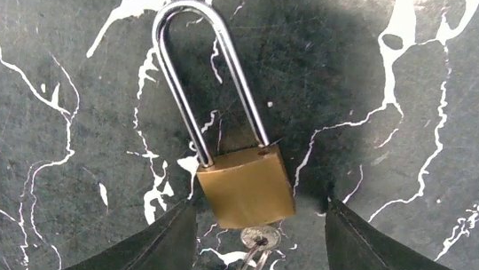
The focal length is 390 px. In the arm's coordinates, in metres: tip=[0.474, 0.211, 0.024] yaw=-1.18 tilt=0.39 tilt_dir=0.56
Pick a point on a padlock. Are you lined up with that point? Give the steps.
Padlock: at (246, 183)
Where the gripper would land: (244, 201)
Offset right in the image ≈ 0.002 m
Offset up in the image ≈ 0.015 m
Image right, in the arm's axes = (cos(yaw), sin(yaw)) = (cos(-1.18), sin(-1.18)) = (0.381, -0.925)
Image up, in the arm's axes = (-sin(yaw), cos(yaw)) = (0.925, 0.381)
Move = offset right * image right + offset up * image up = 0.002 * (0.381, -0.925) + 0.015 * (0.925, 0.381) = (0.015, 0.004) m
Target = tip + move = (0.474, 0.211) + (0.015, 0.004) = (0.489, 0.215) m
Distance to move = sqrt(0.015^2 + 0.004^2) = 0.016 m
Lined up (within 0.02 m)? 0.016 < 0.02, so yes
